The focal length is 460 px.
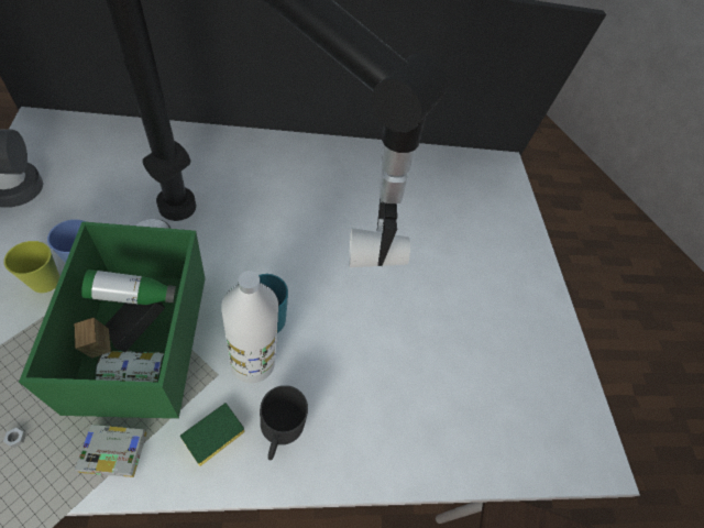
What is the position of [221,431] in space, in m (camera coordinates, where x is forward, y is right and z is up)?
(0.816, -0.229, -0.295)

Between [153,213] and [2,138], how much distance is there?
315 mm

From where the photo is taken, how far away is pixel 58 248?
0.917m

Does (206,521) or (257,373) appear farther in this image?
(206,521)

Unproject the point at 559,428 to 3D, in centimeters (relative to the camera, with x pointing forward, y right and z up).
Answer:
(94.6, 42.3, -33.5)

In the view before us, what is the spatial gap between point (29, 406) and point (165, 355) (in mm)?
305

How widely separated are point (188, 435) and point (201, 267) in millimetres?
328

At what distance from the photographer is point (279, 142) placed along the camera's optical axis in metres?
1.282

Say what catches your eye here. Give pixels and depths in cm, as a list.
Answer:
- cup (32, 261): 92.8 cm
- box (131, 322): 82.5 cm
- bottle (251, 328): 70.7 cm

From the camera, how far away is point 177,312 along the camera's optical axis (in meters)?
0.772

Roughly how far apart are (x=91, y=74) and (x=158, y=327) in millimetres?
678

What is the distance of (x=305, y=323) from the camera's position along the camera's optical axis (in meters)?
0.987

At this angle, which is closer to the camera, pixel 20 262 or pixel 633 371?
pixel 20 262

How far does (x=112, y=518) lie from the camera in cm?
145.5

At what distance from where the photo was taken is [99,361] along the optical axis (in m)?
0.799

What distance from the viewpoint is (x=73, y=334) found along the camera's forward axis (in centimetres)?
82.3

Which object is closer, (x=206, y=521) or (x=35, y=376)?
(x=35, y=376)

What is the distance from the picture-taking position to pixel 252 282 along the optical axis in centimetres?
66.7
